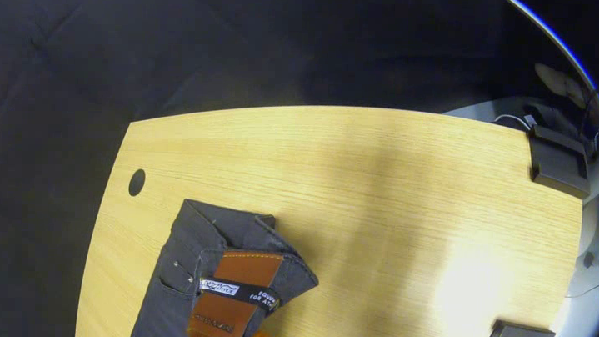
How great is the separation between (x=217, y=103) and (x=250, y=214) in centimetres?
54.6

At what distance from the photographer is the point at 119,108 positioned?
522mm

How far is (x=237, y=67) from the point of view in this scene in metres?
0.683

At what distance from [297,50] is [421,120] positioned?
1.879 feet

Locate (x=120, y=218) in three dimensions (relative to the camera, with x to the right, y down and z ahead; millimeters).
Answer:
(-334, 97, 414)

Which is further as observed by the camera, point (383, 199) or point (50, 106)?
point (50, 106)

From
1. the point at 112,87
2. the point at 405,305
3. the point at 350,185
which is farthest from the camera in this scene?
the point at 112,87

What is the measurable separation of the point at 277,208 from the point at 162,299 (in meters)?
0.206

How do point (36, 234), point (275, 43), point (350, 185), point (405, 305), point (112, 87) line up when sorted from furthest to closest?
point (275, 43)
point (112, 87)
point (36, 234)
point (350, 185)
point (405, 305)

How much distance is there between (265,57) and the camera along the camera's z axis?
27.61 inches

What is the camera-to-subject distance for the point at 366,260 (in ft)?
0.726

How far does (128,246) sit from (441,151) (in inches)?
18.80

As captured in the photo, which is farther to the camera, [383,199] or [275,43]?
[275,43]

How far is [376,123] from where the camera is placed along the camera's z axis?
0.272 meters

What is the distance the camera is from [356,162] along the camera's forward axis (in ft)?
0.868

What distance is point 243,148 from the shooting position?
33.5 cm

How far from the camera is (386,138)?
0.860ft

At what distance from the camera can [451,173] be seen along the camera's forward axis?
8.75 inches

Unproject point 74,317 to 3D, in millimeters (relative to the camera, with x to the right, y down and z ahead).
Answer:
(-553, 416, 396)

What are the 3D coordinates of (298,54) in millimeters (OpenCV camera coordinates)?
(20, -378, 729)

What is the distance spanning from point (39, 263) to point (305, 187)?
61.9 cm

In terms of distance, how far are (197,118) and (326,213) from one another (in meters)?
0.284

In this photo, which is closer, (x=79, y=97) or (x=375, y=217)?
(x=375, y=217)
